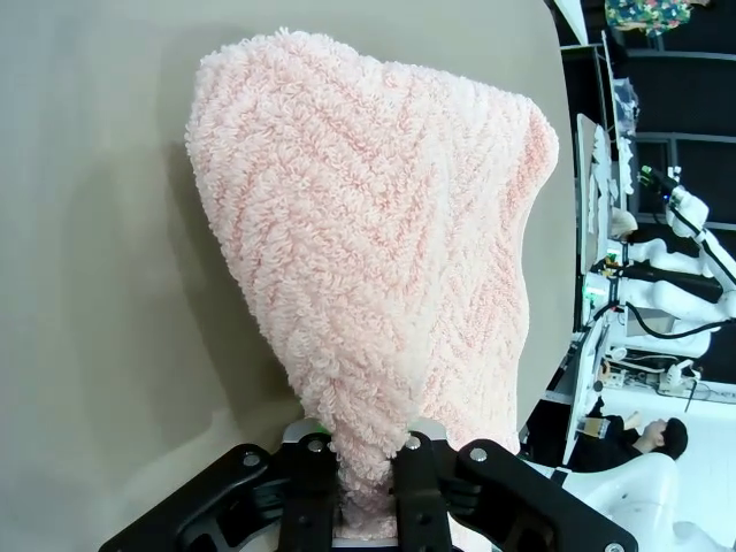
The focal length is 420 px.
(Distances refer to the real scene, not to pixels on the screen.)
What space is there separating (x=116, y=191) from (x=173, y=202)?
0.80 inches

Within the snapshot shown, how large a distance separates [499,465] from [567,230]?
0.587 m

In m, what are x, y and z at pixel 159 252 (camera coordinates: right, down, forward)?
(-0.067, -0.010, 0.122)

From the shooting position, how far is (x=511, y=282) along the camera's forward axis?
0.187 metres

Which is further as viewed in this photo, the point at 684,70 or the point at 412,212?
the point at 684,70

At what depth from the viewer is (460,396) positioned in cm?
17.9

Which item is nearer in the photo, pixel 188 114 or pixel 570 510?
pixel 570 510

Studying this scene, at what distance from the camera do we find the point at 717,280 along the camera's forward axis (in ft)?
4.471

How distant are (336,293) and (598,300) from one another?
5.495ft

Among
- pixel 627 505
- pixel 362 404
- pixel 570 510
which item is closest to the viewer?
pixel 570 510

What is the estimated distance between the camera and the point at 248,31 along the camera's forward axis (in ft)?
0.451

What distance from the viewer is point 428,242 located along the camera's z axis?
0.106 m

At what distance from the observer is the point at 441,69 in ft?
0.827

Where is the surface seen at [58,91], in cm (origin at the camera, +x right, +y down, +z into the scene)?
(-9.0, -5.5, 8.8)

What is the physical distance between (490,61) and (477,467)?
13.43 inches

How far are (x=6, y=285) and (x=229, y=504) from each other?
84 mm

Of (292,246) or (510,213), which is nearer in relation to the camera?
(292,246)

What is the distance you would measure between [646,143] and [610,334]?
209.5 cm

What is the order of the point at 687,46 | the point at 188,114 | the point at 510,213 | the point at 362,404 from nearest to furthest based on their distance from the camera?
the point at 362,404 < the point at 188,114 < the point at 510,213 < the point at 687,46

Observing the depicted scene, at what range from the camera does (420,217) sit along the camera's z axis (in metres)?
0.105

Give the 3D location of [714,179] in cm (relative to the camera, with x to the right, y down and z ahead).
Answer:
(304.2, -90.1, 266.5)

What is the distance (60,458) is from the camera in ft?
0.314

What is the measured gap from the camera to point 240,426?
15.3 centimetres
